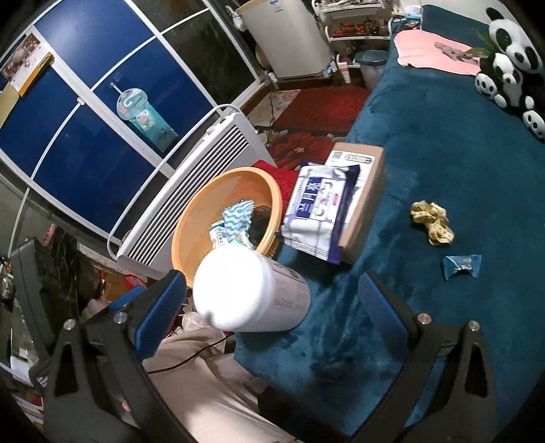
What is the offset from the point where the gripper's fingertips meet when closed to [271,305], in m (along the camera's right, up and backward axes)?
(0.002, -0.051, -0.072)

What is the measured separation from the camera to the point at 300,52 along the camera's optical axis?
1203 millimetres

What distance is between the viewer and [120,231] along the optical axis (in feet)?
3.97

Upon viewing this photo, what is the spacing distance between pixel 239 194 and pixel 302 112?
3.751 feet

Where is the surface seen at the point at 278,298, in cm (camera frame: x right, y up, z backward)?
(1.0, -8.4, -21.1)

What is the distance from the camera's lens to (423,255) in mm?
245

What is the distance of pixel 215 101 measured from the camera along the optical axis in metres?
1.50

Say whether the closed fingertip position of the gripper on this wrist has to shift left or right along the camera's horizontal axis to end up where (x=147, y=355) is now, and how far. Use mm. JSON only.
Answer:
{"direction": "left", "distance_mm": 50}

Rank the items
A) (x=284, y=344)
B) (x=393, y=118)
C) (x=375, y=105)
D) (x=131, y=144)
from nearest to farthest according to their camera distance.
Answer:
(x=284, y=344) → (x=393, y=118) → (x=375, y=105) → (x=131, y=144)

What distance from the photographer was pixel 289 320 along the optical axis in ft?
0.81

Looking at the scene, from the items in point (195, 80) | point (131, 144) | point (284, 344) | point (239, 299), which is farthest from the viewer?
point (195, 80)

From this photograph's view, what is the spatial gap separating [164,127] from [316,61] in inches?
48.12

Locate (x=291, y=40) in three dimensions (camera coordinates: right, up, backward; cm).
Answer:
(16.8, 130.0, -112.2)

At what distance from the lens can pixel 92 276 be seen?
86.4 cm

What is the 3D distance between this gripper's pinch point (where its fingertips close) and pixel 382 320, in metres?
0.07

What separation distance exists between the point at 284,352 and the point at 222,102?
70.57 inches

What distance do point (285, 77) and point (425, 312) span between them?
1.90 meters

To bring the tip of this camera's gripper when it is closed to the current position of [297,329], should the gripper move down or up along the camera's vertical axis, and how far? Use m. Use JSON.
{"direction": "down", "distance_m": 0.127}

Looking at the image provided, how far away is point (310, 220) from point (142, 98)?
141.0cm

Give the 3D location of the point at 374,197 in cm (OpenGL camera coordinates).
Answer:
(15.4, 3.1, -27.9)

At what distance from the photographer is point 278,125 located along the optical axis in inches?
55.09

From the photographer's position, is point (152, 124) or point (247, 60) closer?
point (152, 124)

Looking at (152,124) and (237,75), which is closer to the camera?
(152,124)

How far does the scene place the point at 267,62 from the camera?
4.977ft

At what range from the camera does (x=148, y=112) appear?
107.5 centimetres

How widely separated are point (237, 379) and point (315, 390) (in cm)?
21.6
